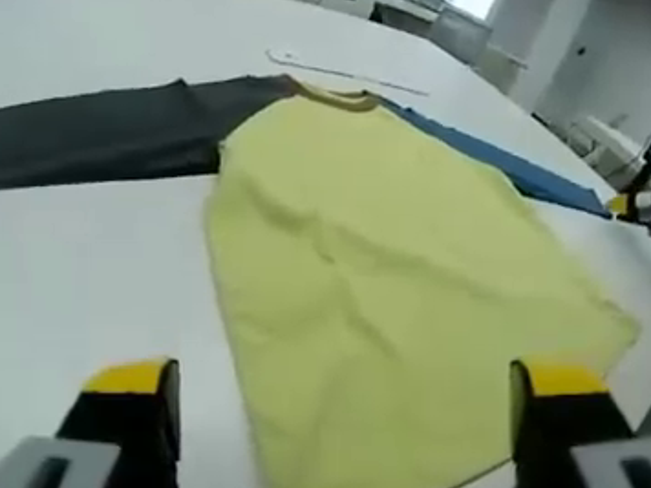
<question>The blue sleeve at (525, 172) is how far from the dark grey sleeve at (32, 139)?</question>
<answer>About 592 mm</answer>
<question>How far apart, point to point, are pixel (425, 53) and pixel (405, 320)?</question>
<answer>About 969 mm</answer>
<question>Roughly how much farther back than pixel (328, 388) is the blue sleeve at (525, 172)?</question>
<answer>About 326 mm</answer>
